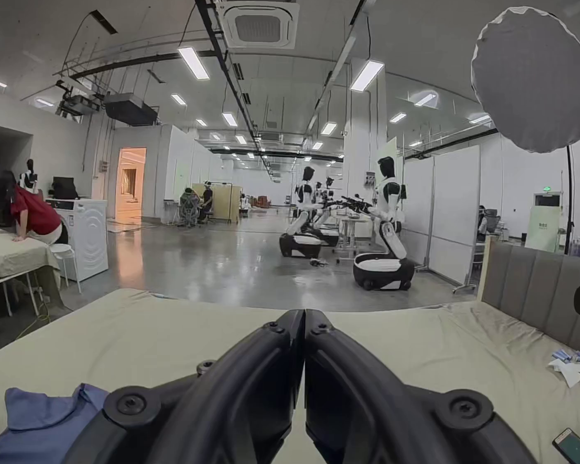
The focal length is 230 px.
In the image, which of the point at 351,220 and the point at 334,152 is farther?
the point at 334,152

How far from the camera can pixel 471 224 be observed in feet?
7.47

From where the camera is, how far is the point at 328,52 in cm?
520.7

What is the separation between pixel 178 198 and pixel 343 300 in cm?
684.9

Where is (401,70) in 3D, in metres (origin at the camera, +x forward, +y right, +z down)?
(5.372, 3.322, -4.807)

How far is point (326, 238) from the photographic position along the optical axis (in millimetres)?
5113

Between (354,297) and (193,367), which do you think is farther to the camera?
(354,297)

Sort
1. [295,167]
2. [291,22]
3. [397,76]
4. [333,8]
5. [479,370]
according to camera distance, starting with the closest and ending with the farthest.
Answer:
1. [479,370]
2. [291,22]
3. [333,8]
4. [397,76]
5. [295,167]

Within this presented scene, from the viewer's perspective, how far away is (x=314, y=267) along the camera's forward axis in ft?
11.64

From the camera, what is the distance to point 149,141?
628.7 cm

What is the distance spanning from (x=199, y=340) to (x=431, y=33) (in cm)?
658.1

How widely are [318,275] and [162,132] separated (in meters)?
6.53

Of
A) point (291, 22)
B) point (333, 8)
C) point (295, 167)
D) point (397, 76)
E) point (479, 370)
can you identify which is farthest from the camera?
point (295, 167)

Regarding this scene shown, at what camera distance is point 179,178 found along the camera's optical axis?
7227mm

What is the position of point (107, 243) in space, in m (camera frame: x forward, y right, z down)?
(3.624, -3.473, 0.292)

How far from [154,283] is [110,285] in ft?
1.66

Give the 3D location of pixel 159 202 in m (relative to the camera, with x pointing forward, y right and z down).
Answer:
(6.594, -4.093, -0.851)

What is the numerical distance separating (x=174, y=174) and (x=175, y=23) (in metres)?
4.58

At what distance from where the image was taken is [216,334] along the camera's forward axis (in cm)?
78.3

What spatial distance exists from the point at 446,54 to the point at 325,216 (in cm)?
547.9

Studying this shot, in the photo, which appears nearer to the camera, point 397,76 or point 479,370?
point 479,370

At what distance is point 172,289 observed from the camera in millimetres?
2270

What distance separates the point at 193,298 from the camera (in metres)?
2.14
